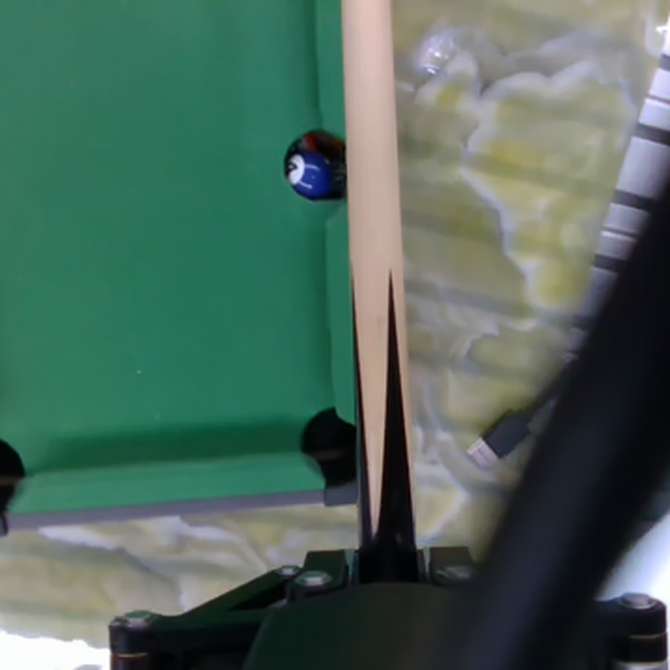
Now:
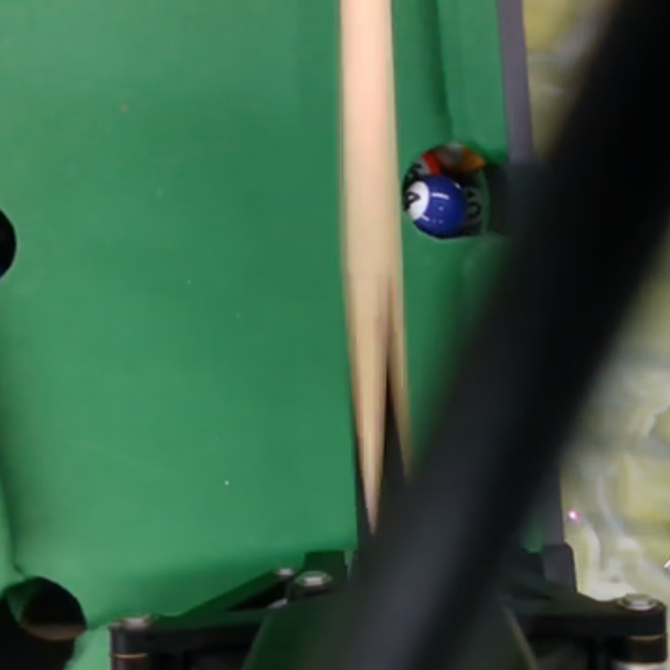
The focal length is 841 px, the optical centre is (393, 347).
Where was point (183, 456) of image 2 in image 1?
[106, 349]
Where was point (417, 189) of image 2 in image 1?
[295, 160]
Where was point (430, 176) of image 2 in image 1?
[306, 151]
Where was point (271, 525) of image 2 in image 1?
[171, 405]
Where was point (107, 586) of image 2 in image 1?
[42, 443]
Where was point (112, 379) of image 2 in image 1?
[53, 288]
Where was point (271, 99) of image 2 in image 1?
[187, 85]
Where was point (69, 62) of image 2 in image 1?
[30, 43]
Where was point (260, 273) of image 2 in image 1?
[172, 216]
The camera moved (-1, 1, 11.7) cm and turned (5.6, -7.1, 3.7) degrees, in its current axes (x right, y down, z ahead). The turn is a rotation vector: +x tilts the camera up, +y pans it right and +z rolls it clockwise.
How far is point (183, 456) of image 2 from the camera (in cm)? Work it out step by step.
Match in image 1: (106, 349)
Lens distortion: small
Without the rotation = (106, 349) rotated by (-5.6, 7.1, -3.7) degrees = (220, 445)
Disparity in x = 220 - 183 = 37 px
Pixels from centre = 220 - 393 = -173 px
Depth = (focal length * move right - pixels from centre * move ahead) / disparity = (841 * (-1) - (-173) * 11.7) / 37 = (-841 - (-2024.1)) / 37 = 1183.1 / 37 = 32.0 cm
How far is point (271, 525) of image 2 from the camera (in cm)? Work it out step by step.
Match in image 1: (171, 405)
Lens distortion: small
Without the rotation = (171, 405) rotated by (-5.6, 7.1, -3.7) degrees = (284, 497)
Disparity in y = 497 - 525 = -28 px
Pixels from centre = 497 - 347 = 150 px
Depth = (focal length * move down - pixels from centre * move ahead) / disparity = (841 * 1 - 150 * 11.7) / (-28) = (841 - 1755) / (-28) = -914 / (-28) = 32.6 cm
